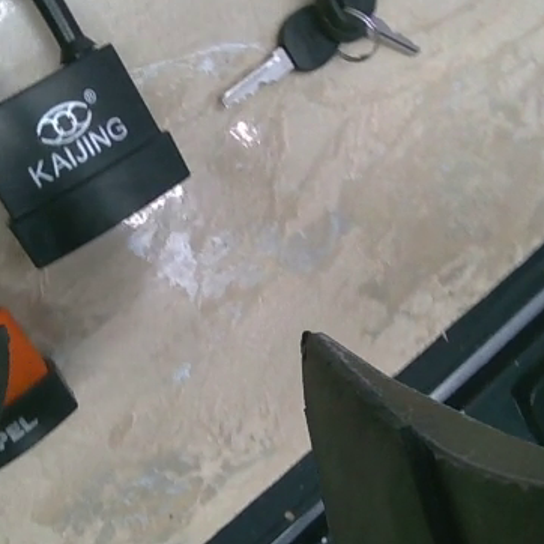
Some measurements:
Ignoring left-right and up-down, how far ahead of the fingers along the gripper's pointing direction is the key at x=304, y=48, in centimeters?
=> approximately 11.5 cm
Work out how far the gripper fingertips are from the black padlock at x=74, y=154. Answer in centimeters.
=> approximately 6.1 cm
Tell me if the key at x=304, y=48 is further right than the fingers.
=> yes
